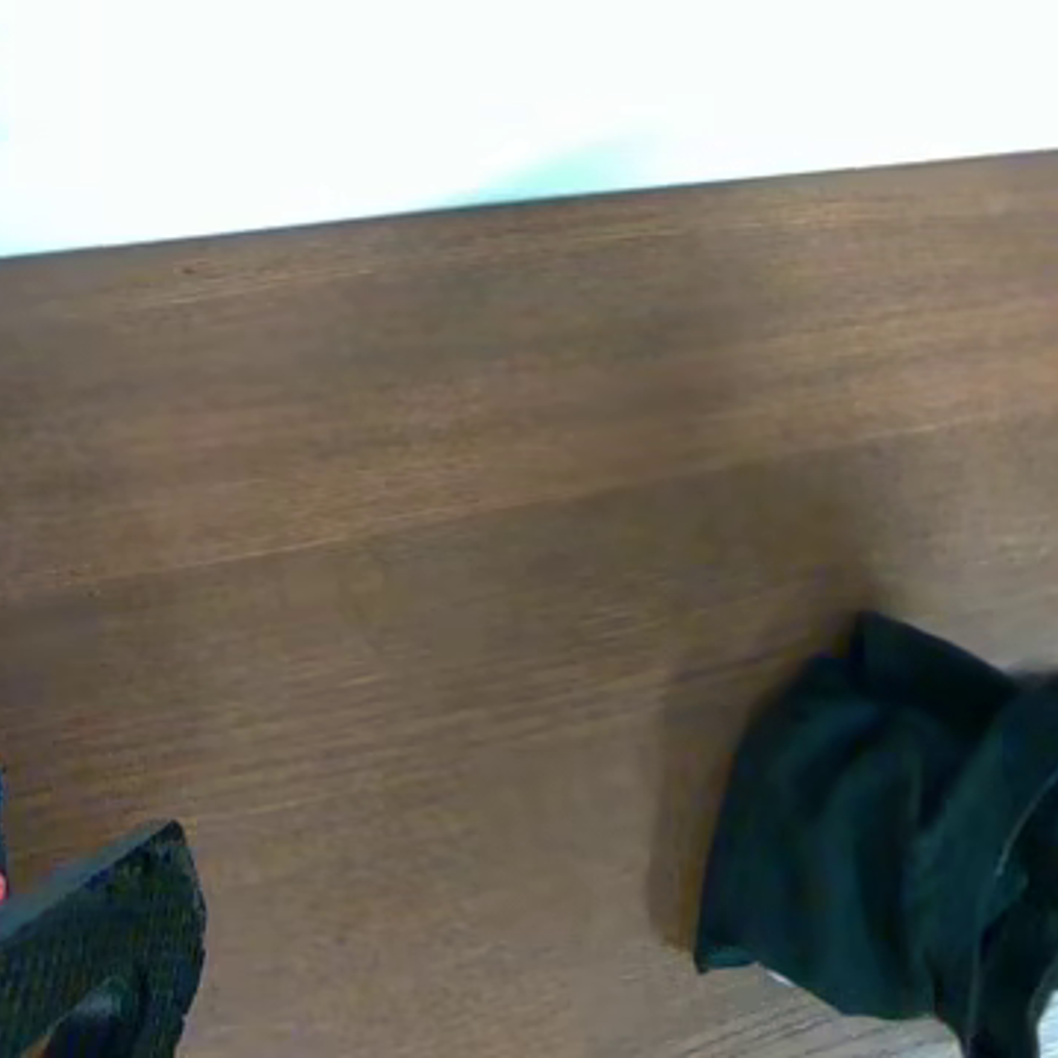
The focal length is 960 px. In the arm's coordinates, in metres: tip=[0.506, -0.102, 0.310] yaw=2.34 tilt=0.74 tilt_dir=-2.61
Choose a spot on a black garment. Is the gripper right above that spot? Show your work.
Black garment: at (912, 886)
Going straight down, the gripper lands at: (507, 805)
Gap right in the picture ≈ 0.164 m
Gap up in the picture ≈ -0.031 m
Picture right, in the arm's axes = (cos(yaw), sin(yaw)) = (cos(2.34), sin(2.34)) = (-0.696, 0.718)
Picture up, in the arm's axes = (-sin(yaw), cos(yaw)) = (-0.718, -0.696)
Move = gap right × picture right + gap up × picture up = 0.164 × (-0.696, 0.718) + (-0.031) × (-0.718, -0.696) = (-0.092, 0.139) m
Goal = tip + move = (0.506, -0.102) + (-0.092, 0.139) = (0.414, 0.037) m
Distance to move = √((-0.092)² + 0.139²) = 0.167 m
Lined up (within 0.02 m)? 0.167 ≥ 0.02, so no
